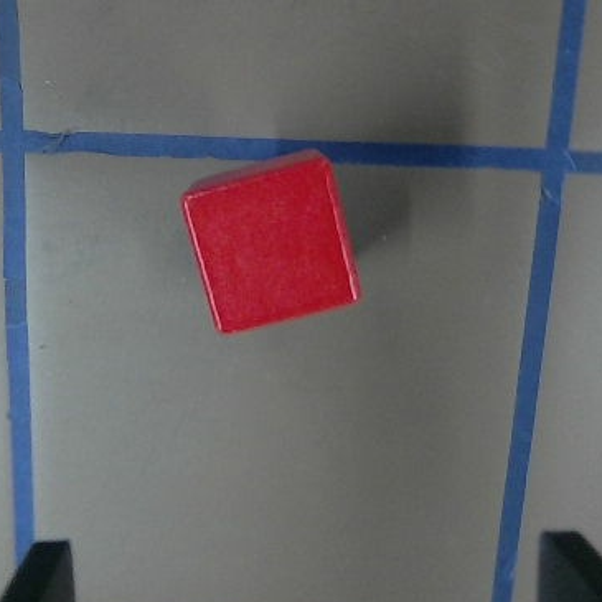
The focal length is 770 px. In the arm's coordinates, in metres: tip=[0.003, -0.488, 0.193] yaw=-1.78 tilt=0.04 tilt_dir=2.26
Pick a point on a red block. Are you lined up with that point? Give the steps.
Red block: pixel (268, 228)
Where the gripper would land: (282, 341)
Gap right in the image ~ -0.006 m
Gap up in the image ~ 0.060 m
Image right, in the arm's axes = (cos(yaw), sin(yaw)) = (cos(-1.78), sin(-1.78)) = (-0.208, -0.978)
Image up, in the arm's axes = (-sin(yaw), cos(yaw)) = (0.978, -0.208)
Move = gap right * image right + gap up * image up = -0.006 * (-0.208, -0.978) + 0.060 * (0.978, -0.208) = (0.060, -0.007) m
New position = tip + move = (0.003, -0.488) + (0.060, -0.007) = (0.063, -0.495) m
Distance to move = sqrt(0.060**2 + (-0.007)**2) = 0.060 m
Lined up (within 0.02 m)? 0.060 >= 0.02, so no
